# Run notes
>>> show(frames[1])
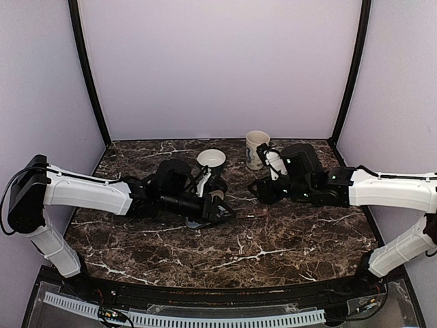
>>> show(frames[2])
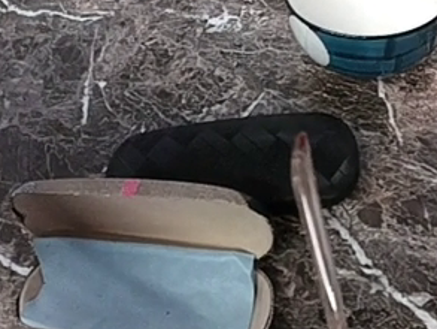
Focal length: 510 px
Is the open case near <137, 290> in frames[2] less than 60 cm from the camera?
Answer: yes
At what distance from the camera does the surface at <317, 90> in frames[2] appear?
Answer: 36.0 cm
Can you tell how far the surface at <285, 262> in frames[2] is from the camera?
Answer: 29.5 cm
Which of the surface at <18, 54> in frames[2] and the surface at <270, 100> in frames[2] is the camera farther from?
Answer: the surface at <18, 54> in frames[2]
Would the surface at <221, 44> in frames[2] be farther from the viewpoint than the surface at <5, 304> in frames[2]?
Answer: yes
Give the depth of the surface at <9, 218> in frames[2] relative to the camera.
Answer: 36.9 cm
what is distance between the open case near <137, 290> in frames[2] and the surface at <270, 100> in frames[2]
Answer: 16.3 cm
